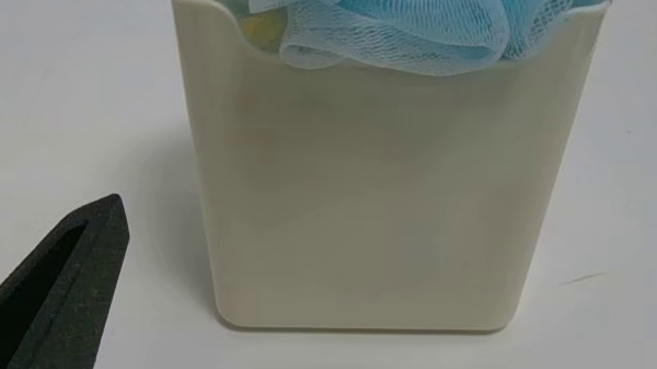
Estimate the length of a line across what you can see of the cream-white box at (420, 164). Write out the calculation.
Physical size ≈ 10.7 cm
Edges: (194, 141), (555, 178)
Size in the image = √((555 − 194)² + (178 − 141)²) = 363 px
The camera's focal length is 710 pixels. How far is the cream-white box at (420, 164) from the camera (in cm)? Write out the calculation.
Distance = focal length × physical size / size in the image = 710 × 10.7 / 363 = 20.9 cm
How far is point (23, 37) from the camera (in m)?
0.456
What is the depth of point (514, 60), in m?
0.180
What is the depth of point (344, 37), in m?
0.166
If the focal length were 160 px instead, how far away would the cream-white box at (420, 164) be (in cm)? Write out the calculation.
Distance = focal length × physical size / size in the image = 160 × 10.7 / 363 = 4.7 cm
